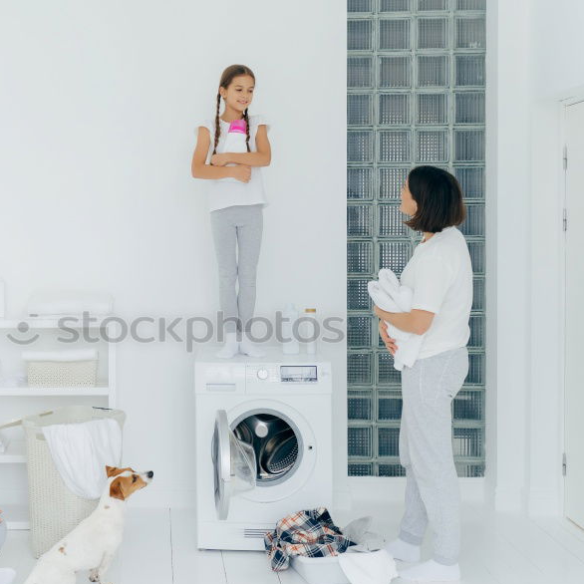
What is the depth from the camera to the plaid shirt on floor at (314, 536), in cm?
310.7
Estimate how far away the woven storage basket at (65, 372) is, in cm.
372.9
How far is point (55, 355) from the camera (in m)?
3.713
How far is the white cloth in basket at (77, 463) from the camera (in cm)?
322.1
